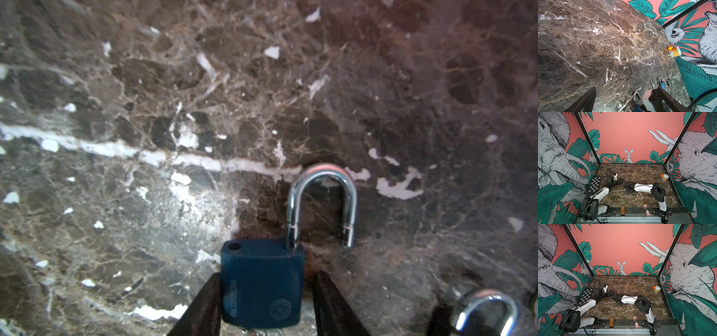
How far are the tips of the gripper jaws from the dark blue padlock at pixel [259, 290]? I need it in m. Number only.
0.014
